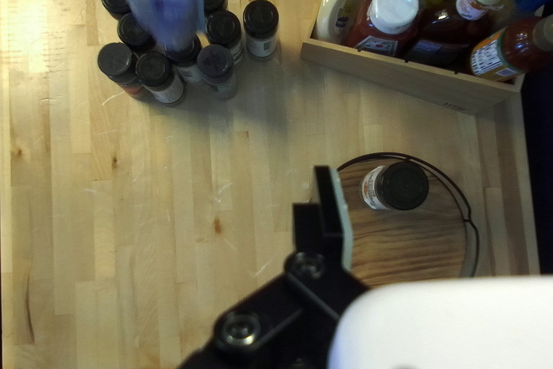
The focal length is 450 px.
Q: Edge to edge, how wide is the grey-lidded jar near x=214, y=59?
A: 4.0 centimetres.
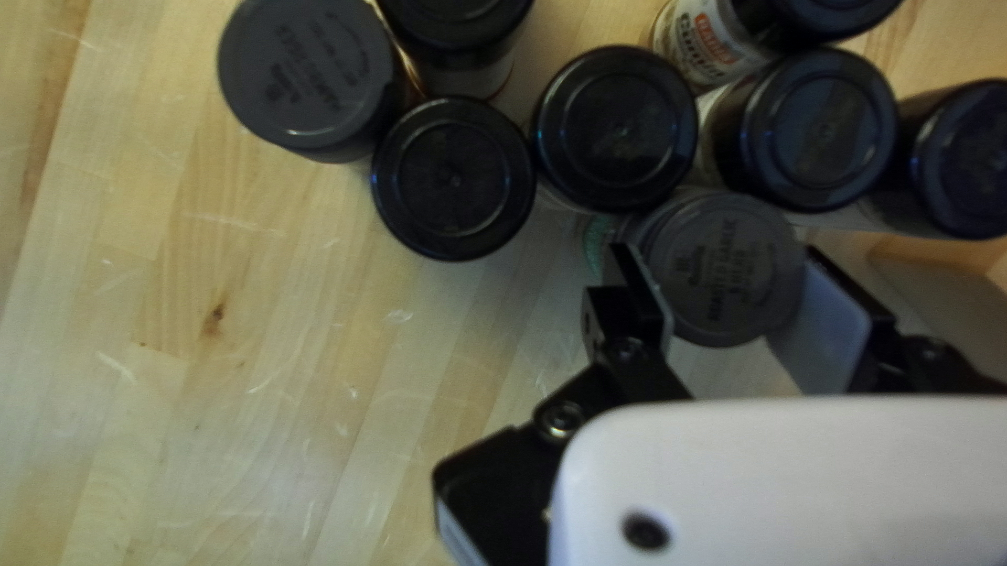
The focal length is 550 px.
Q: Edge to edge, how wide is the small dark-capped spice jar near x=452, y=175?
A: 4.2 centimetres.
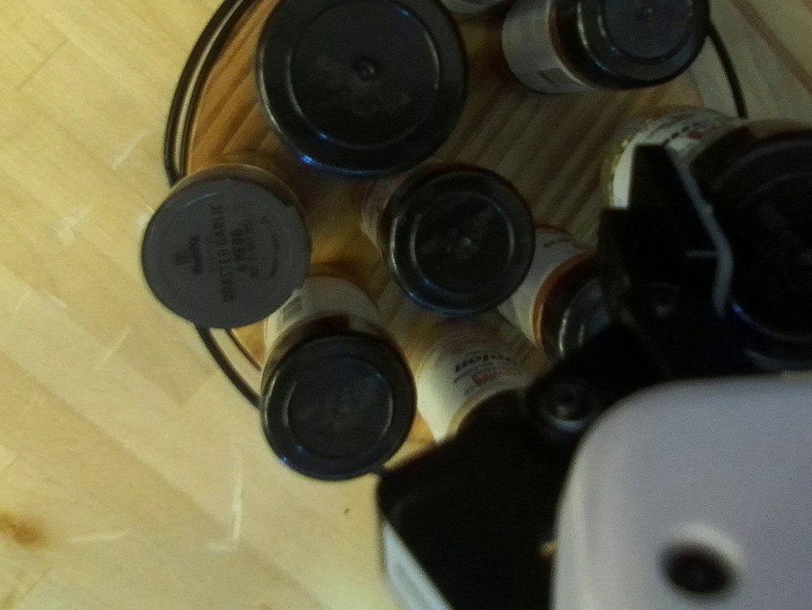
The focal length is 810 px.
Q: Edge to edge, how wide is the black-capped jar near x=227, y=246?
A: 4.3 centimetres.
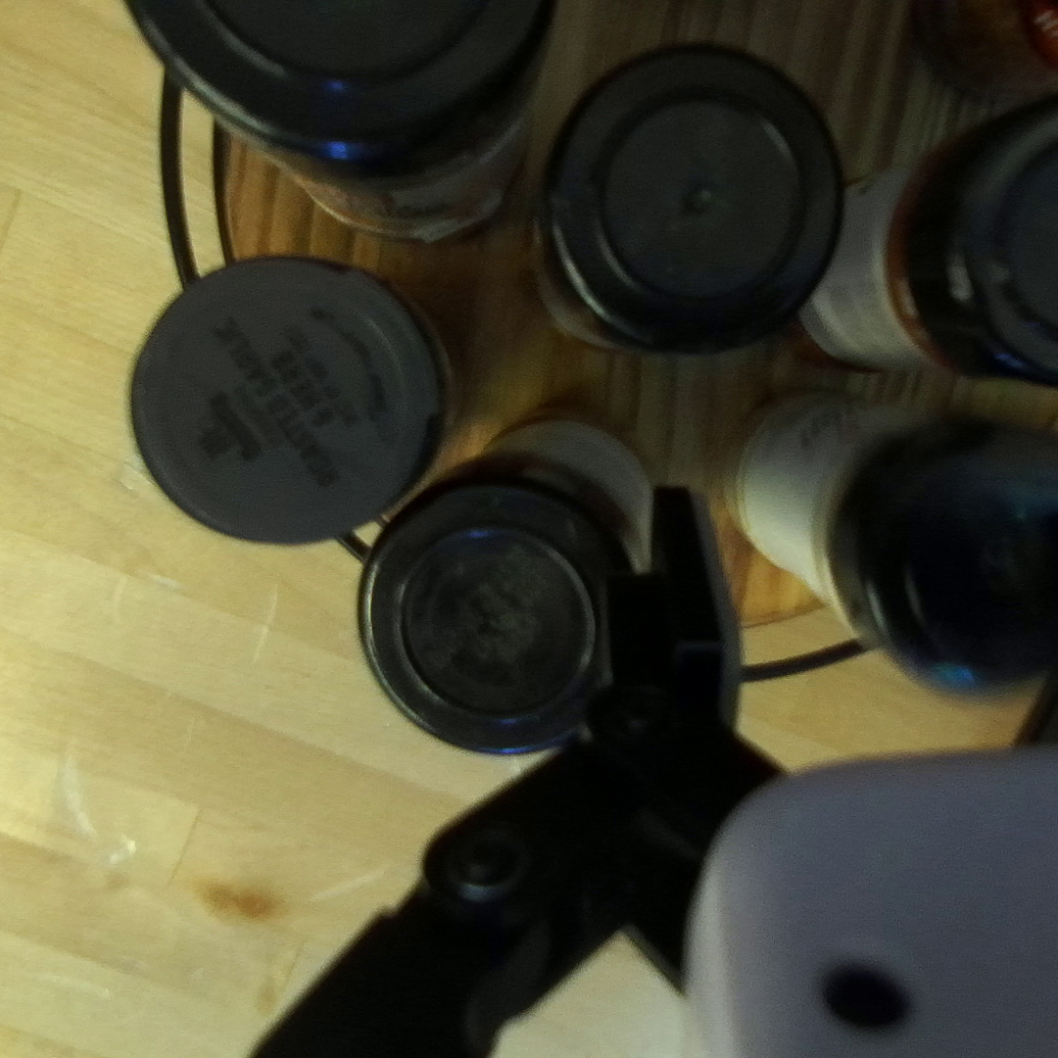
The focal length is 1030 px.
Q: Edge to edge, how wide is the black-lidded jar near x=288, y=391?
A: 4.3 centimetres.
